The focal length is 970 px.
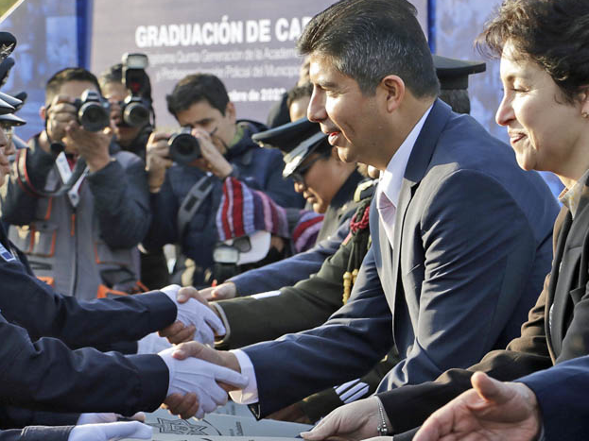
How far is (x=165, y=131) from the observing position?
6.14 m

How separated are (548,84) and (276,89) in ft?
15.1

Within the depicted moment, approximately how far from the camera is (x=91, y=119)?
197 inches

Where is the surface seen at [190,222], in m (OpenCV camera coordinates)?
(-0.56, 0.01, 5.25)

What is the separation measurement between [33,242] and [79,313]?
6.00 feet

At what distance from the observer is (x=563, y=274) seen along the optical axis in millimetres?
2227

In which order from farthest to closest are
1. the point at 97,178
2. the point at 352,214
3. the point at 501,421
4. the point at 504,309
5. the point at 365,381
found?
the point at 97,178
the point at 352,214
the point at 365,381
the point at 504,309
the point at 501,421

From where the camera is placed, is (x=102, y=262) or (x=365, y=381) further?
(x=102, y=262)

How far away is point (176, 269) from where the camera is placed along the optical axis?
18.0 ft

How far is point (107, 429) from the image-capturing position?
85.7 inches

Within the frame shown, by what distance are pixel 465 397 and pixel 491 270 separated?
899 mm

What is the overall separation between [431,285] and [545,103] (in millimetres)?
594

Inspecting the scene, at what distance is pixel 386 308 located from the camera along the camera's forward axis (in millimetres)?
3262

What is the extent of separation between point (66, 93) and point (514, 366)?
4.10 metres

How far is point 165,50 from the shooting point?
7312mm

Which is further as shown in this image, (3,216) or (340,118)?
(3,216)

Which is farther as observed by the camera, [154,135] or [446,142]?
[154,135]

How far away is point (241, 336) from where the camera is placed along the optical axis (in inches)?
153

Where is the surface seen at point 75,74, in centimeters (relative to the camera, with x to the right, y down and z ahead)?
(-136, -91, 594)

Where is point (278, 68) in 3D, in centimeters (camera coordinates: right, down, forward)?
(-11, -107, 684)

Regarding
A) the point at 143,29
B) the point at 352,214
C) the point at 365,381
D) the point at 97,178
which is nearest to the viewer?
the point at 365,381

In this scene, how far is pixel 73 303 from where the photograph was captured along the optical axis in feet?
11.7

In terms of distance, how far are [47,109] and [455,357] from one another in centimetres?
352
